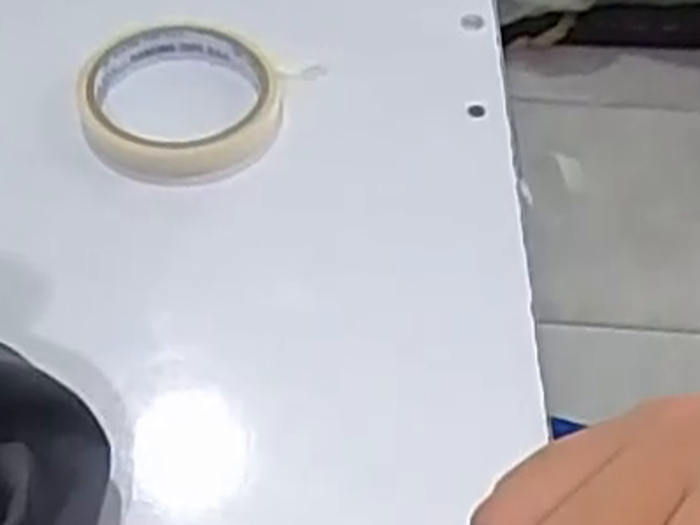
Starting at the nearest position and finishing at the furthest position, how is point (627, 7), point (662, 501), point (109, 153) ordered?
point (662, 501), point (109, 153), point (627, 7)

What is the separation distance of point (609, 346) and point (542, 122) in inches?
14.94

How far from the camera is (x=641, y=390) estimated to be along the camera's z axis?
1.423m

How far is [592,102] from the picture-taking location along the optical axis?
168.8cm

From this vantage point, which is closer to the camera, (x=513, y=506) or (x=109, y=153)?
(x=513, y=506)

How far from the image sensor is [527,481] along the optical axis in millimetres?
235

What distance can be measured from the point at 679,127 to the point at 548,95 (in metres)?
0.198

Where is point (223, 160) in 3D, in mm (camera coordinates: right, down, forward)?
(-55, -45, 520)

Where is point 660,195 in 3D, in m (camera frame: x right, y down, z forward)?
(0.424, -0.091, 1.583)

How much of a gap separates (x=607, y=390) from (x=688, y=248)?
0.243 meters

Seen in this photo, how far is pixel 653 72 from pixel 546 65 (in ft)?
0.535

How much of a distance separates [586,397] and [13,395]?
3.540 feet

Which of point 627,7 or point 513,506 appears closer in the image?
point 513,506

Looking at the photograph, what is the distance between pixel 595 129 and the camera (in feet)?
5.473

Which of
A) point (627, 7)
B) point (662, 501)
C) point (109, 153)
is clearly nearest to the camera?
point (662, 501)

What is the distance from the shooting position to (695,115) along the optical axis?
1.705 m

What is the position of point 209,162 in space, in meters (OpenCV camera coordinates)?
(-0.061, -0.044, 0.520)

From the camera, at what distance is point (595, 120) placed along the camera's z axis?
5.486ft

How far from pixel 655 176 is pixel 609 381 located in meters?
0.341

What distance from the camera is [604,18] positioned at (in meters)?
1.695

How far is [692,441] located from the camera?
0.217 m

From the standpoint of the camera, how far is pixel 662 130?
5.517ft
